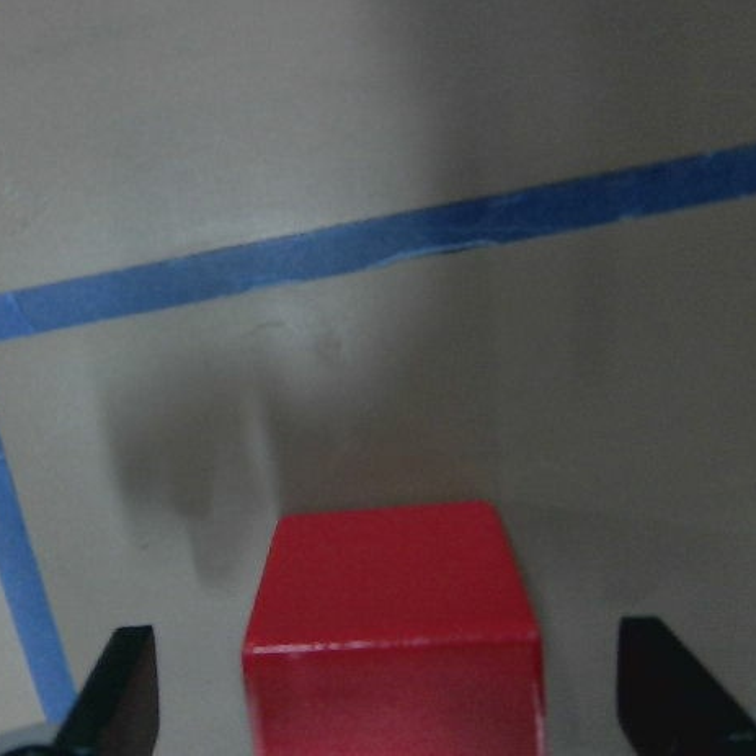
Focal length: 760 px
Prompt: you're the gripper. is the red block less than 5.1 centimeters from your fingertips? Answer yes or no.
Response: yes

